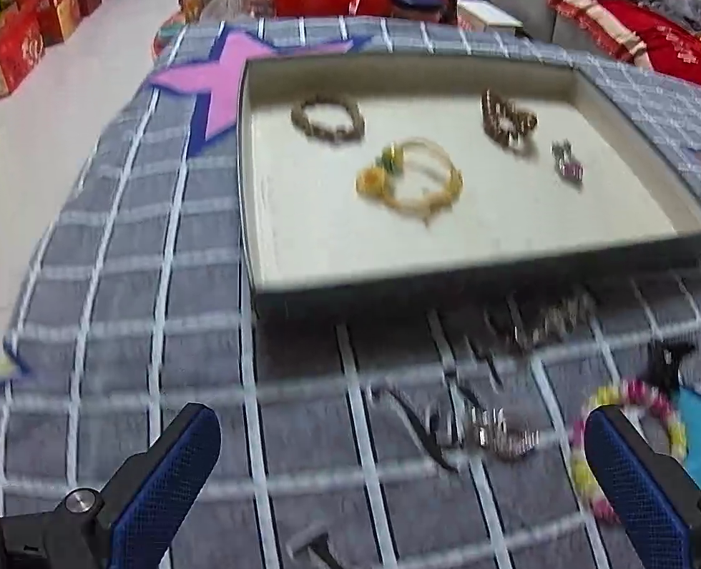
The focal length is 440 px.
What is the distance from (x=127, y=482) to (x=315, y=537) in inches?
3.66

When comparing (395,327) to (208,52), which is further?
(208,52)

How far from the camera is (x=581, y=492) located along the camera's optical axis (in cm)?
15.3

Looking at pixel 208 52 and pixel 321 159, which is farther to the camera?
pixel 208 52

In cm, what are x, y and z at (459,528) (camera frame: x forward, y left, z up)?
(14.7, -3.9, -9.4)

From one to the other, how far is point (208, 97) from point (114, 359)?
0.22m

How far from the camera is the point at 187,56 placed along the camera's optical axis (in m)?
0.36

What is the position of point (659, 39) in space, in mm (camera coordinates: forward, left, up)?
(899, -869, 721)

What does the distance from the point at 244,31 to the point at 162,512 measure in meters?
0.45

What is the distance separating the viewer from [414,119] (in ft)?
0.98

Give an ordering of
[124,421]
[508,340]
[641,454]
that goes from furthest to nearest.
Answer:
1. [508,340]
2. [124,421]
3. [641,454]

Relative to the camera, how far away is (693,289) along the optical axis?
222mm

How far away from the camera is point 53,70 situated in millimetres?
1516

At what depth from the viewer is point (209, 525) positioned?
144 mm

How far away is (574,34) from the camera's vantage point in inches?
47.19

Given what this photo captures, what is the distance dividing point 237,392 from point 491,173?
0.20 meters

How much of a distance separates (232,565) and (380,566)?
0.06 m

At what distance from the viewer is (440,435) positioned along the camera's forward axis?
0.555 ft

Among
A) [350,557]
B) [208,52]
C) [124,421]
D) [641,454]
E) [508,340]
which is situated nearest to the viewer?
[641,454]

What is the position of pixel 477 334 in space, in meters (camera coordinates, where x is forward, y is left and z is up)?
(0.199, -0.059, -0.024)

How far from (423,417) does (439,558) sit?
0.06 m

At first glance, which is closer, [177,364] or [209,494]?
[209,494]

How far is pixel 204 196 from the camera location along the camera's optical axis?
24.6 centimetres
